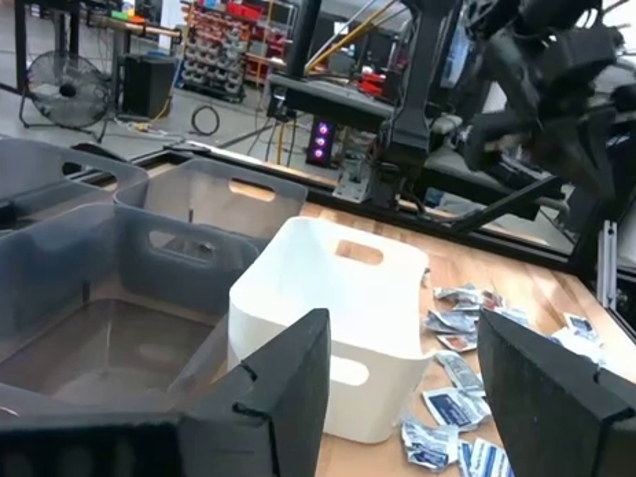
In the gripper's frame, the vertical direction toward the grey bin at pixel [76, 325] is down.
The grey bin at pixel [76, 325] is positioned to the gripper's left.
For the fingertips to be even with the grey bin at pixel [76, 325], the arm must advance 22.5 centimeters.
